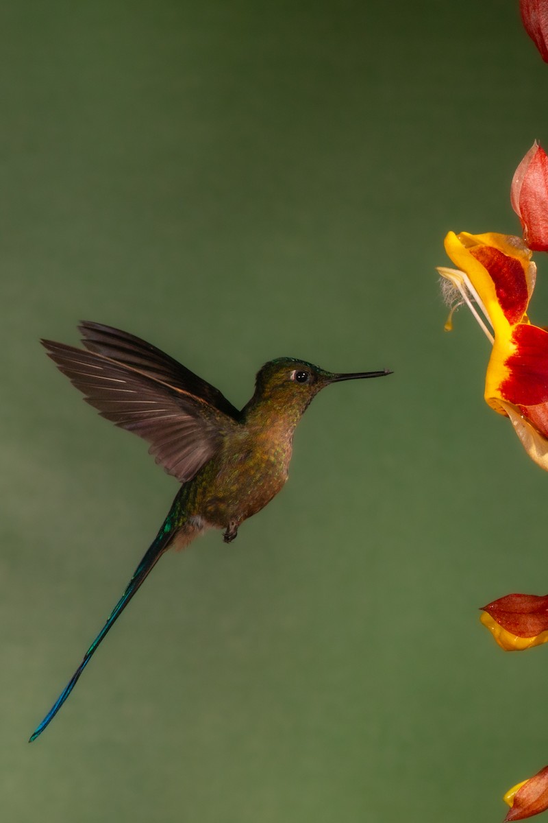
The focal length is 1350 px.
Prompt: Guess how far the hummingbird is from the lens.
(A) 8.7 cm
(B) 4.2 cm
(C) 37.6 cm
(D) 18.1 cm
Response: (C)

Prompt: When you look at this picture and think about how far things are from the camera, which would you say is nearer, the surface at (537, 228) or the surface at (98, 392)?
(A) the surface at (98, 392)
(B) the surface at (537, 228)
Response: (B)

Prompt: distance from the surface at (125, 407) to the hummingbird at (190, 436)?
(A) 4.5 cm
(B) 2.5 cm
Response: (B)

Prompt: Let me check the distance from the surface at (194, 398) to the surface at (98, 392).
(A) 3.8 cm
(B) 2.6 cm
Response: (B)

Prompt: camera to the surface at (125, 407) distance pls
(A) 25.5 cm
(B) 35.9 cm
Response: (B)

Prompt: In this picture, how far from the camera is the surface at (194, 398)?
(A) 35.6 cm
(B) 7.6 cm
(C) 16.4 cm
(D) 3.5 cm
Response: (A)

